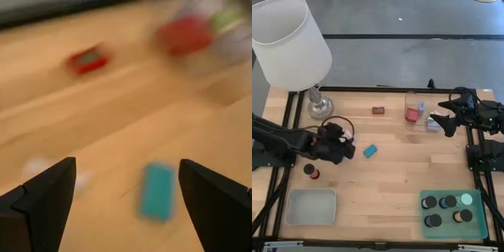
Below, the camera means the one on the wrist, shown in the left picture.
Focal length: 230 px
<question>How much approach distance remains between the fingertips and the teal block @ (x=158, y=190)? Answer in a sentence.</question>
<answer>Looking down the gripper's axis, the fingertips are behind the teal block @ (x=158, y=190) by 127mm.</answer>
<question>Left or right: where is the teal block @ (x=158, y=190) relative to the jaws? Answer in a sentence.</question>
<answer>Compared with the jaws, the teal block @ (x=158, y=190) is off to the right.</answer>
